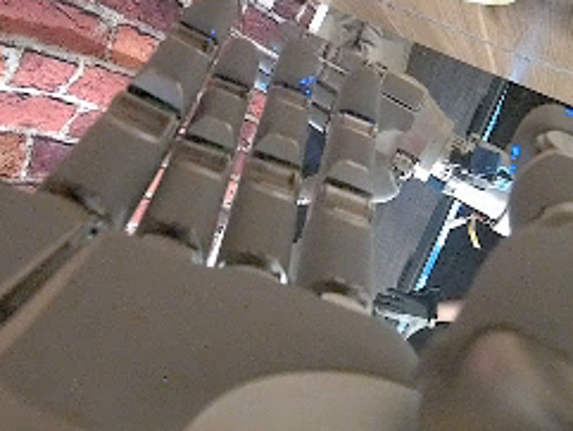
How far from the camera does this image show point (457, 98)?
2172 millimetres

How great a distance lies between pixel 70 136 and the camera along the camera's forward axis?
0.827 m

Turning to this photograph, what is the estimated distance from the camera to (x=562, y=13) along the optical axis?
453mm

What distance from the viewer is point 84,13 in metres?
0.703

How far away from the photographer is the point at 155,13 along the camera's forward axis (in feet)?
2.676

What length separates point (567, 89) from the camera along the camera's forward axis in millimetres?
739
